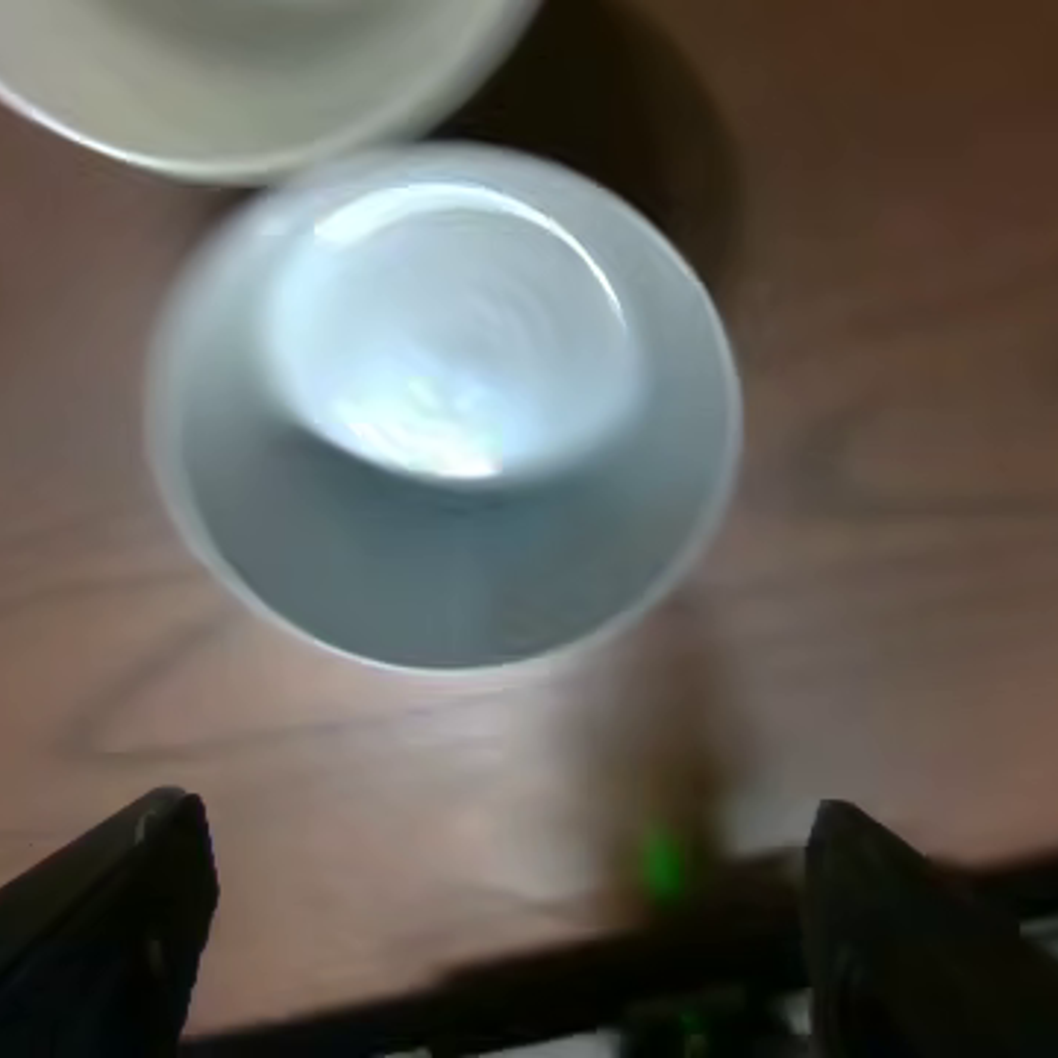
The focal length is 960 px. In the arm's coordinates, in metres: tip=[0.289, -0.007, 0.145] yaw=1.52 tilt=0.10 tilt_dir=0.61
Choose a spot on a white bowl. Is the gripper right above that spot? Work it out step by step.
White bowl: pixel (439, 277)
Going straight down, the gripper lands at: (460, 355)
Error right in the picture ≈ -0.004 m
Error up in the picture ≈ 0.020 m
Picture right, in the arm's axes = (cos(yaw), sin(yaw)) = (cos(1.52), sin(1.52)) = (0.051, 0.999)
Picture up, in the arm's axes = (-sin(yaw), cos(yaw)) = (-0.999, 0.051)
Move = error right * picture right + error up * picture up = -0.004 * (0.051, 0.999) + 0.020 * (-0.999, 0.051) = (-0.020, -0.003) m
New position = tip + move = (0.289, -0.007) + (-0.020, -0.003) = (0.269, -0.010) m
Distance to move = sqrt((-0.020)^2 + (-0.003)^2) = 0.02022 m
Lined up (within 0.02 m)? 0.02022 >= 0.02, so no
